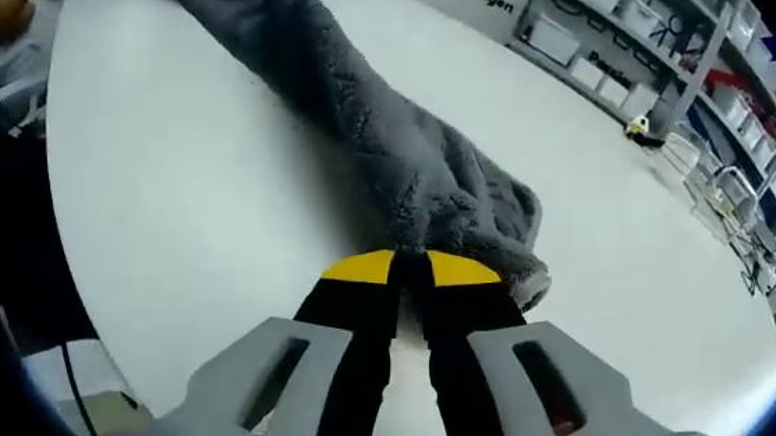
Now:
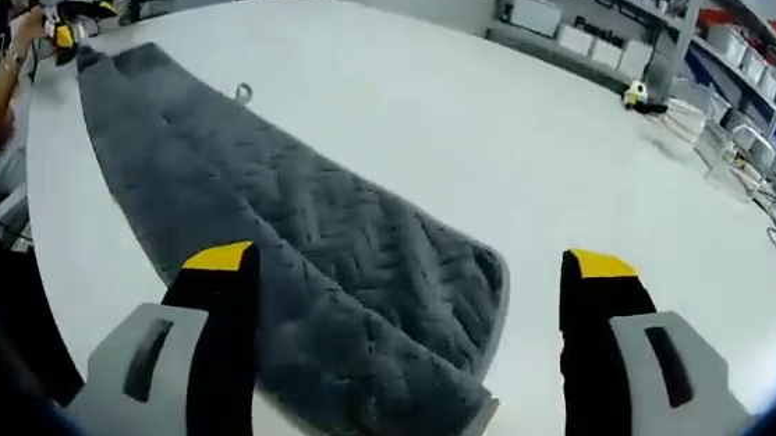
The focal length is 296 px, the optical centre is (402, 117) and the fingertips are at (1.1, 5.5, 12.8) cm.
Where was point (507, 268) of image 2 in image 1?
[537, 202]
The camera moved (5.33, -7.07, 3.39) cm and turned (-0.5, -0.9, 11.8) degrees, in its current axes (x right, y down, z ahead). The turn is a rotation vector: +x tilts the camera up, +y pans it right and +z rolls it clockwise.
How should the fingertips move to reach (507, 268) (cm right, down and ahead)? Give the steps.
Same point in image 1: (537, 202)
Lens distortion: too large to triangulate
Depth by eye ~ 19.7 cm
Right of the camera ~ 8.1 cm
Down from the camera ~ 11.7 cm
From the fingertips = (right, down, depth) - fingertips = (8.1, 11.7, 19.7) - (1.1, 5.5, 12.8) = (7.0, 6.2, 6.9) cm
Between the fingers? no
